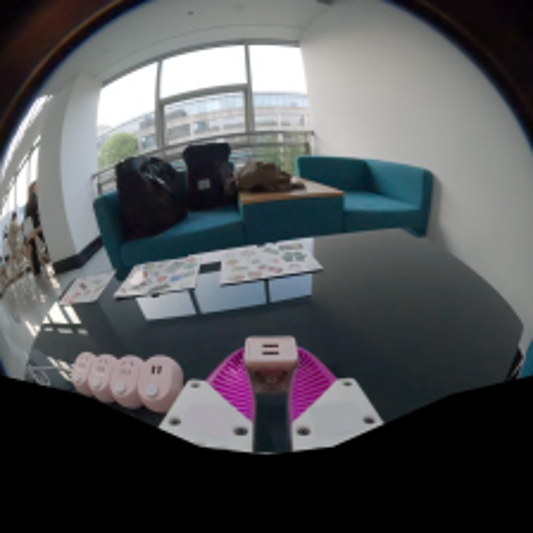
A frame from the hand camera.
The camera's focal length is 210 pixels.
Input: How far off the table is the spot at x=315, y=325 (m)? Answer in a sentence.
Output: It's 0.000 m up.
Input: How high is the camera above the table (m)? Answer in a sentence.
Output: It's 0.223 m up.
